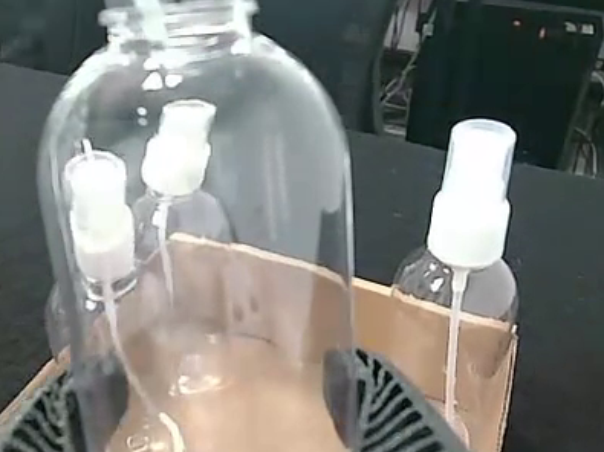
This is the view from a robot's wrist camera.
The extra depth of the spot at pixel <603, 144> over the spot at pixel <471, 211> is 150.0 centimetres.
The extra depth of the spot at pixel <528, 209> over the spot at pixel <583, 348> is 7.7 centimetres.
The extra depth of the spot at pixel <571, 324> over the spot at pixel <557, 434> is 4.4 centimetres.
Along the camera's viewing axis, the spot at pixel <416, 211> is 40.9 centimetres out.
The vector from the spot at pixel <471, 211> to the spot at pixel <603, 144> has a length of 165.0 centimetres.
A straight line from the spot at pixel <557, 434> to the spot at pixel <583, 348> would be 4.9 centimetres long.
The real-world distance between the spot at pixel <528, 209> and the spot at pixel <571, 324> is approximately 8.5 centimetres.
